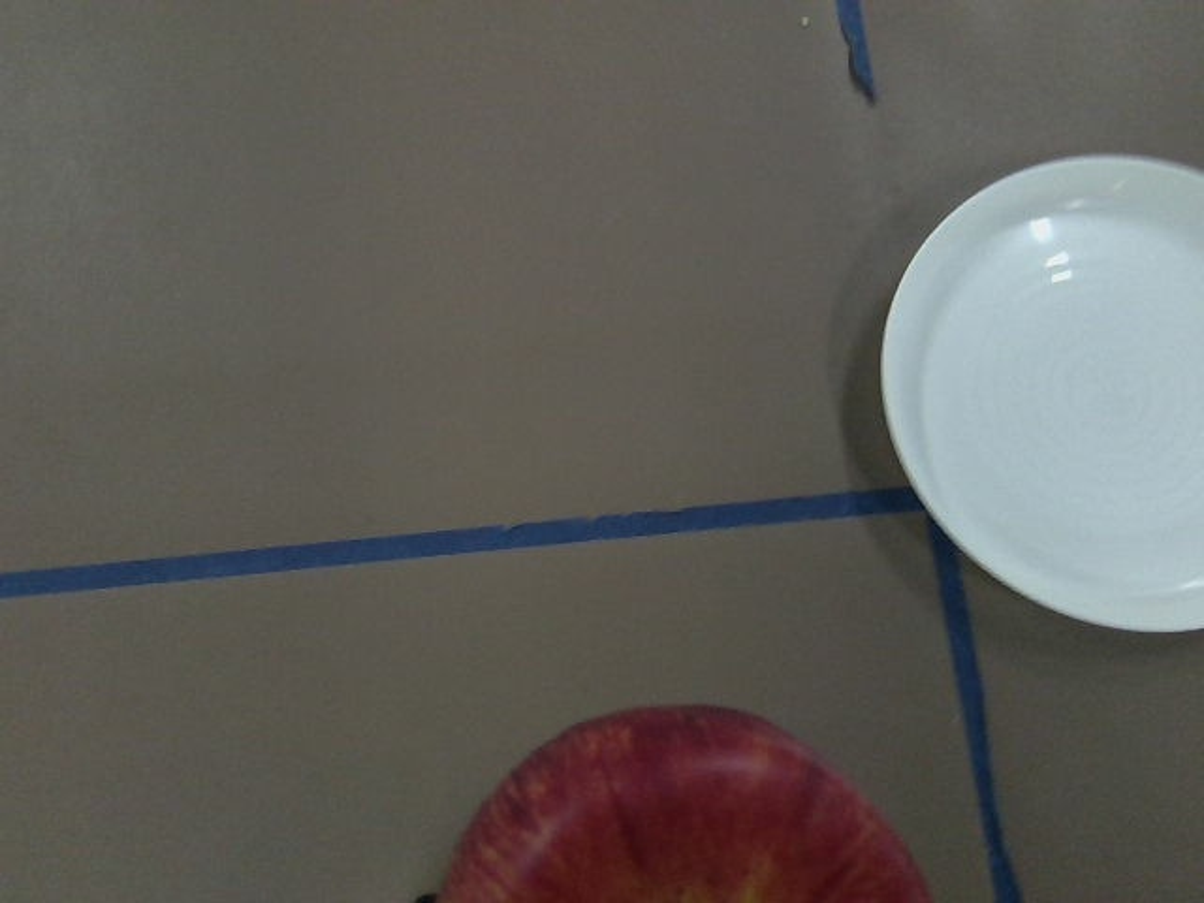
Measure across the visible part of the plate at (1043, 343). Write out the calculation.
True span: about 17.1 cm
Opposite edges: (1043, 164), (1043, 602)
Span in the image = 602 - 164 = 438 px
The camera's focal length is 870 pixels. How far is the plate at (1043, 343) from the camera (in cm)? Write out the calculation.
Depth = focal length * true span / span in the image = 870 * 17.1 / 438 = 34.0 cm
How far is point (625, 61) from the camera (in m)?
0.376
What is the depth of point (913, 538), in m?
0.345
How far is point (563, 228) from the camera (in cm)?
36.6
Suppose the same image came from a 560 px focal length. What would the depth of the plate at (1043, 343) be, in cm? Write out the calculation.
Depth = focal length * true span / span in the image = 560 * 17.1 / 438 = 21.9 cm
